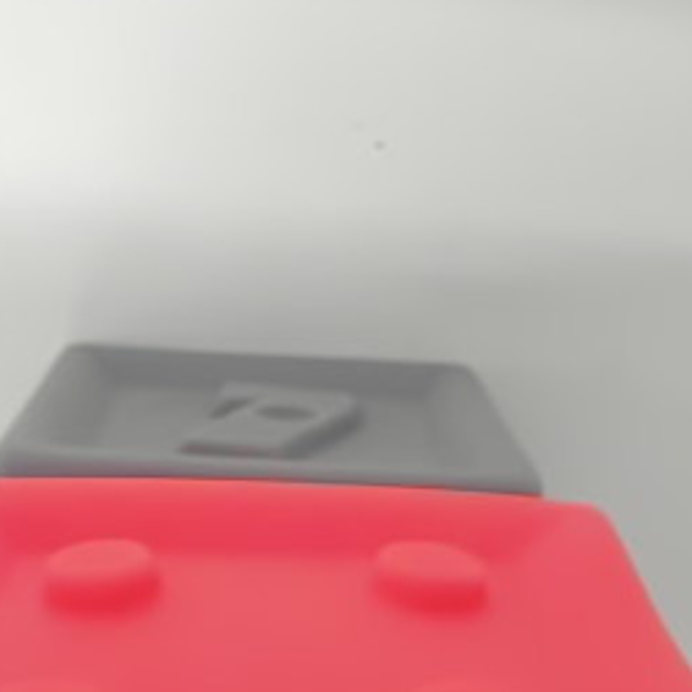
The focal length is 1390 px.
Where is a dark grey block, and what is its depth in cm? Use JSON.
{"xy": [152, 413], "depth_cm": 15.9}
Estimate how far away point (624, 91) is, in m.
0.174
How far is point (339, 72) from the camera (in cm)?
17.4
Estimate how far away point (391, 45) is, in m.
0.173
